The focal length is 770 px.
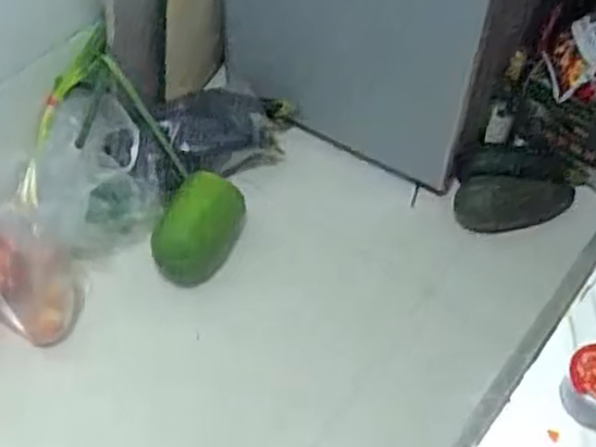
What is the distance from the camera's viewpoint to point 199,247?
149.8cm

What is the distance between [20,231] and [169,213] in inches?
11.37

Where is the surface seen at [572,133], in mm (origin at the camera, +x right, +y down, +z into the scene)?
(591, -194, 1698)

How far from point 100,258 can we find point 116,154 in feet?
0.69

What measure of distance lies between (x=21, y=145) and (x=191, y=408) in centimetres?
62.9

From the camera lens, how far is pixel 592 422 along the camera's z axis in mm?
541

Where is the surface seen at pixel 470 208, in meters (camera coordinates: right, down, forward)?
(0.388, -0.034, 1.764)

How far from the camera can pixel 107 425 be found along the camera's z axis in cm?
140.4

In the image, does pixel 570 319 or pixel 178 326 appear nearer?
pixel 570 319

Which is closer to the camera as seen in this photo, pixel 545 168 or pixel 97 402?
pixel 97 402

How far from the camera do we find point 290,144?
5.836 ft

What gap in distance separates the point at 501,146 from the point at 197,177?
2.248ft

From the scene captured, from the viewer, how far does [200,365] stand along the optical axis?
4.897 ft

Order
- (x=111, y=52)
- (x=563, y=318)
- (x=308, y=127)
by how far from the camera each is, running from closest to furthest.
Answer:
(x=563, y=318) → (x=111, y=52) → (x=308, y=127)

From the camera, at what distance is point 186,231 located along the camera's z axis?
59.91 inches

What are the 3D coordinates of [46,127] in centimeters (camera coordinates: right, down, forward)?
(-50.6, -19.3, 153.3)

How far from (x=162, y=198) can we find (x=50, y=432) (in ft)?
1.61

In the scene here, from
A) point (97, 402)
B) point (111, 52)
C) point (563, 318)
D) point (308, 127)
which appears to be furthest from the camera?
point (308, 127)

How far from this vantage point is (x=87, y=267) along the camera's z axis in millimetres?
1520

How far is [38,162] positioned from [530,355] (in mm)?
1201

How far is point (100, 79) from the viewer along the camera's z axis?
158.1 cm

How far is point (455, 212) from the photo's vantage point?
1759 mm
